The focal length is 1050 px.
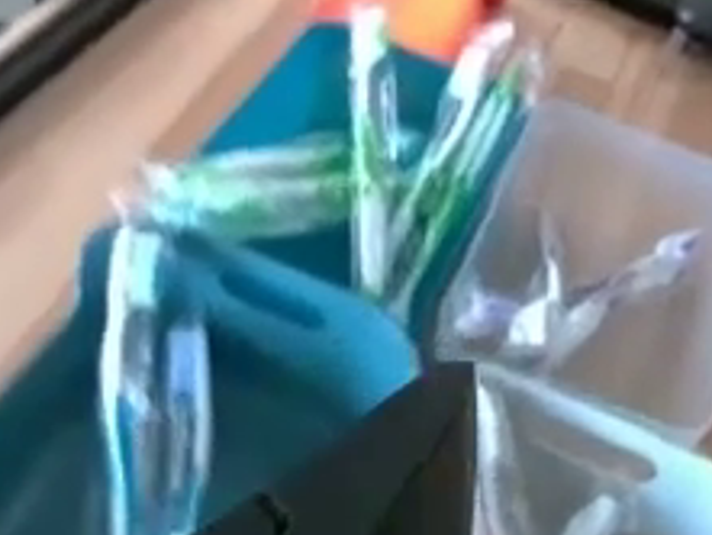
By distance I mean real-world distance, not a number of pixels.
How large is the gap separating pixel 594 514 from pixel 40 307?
0.868 ft

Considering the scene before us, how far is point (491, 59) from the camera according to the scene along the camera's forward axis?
21.64 inches

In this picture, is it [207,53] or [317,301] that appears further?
[207,53]

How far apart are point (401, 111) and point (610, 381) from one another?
0.190 meters

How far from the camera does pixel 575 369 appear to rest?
1.676 feet

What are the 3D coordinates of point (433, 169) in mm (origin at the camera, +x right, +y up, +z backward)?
(40, 49, -522)

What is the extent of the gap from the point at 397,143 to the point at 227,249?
12.8 centimetres

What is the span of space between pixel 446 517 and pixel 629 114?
61.4 centimetres

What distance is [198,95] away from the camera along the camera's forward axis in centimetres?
61.6

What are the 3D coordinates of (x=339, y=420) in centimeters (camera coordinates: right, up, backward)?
(-0.5, -6.6, -46.2)

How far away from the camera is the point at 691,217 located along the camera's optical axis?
0.556 metres

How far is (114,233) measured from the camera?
1.414ft

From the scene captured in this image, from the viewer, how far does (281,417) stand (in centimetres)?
46.8

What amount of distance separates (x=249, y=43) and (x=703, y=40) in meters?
0.324

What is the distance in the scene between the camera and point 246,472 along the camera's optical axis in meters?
0.447

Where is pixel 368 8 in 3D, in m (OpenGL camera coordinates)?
(0.009, 0.137, -0.556)

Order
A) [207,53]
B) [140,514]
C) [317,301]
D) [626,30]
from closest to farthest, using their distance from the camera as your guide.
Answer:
[140,514]
[317,301]
[207,53]
[626,30]

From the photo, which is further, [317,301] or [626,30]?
[626,30]

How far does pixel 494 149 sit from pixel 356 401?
0.530 feet

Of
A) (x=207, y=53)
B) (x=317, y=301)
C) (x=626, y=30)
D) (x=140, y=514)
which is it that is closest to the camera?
(x=140, y=514)

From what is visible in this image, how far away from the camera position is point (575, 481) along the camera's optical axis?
0.416 meters

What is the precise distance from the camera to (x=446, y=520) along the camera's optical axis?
86 mm

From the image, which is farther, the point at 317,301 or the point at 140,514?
the point at 317,301
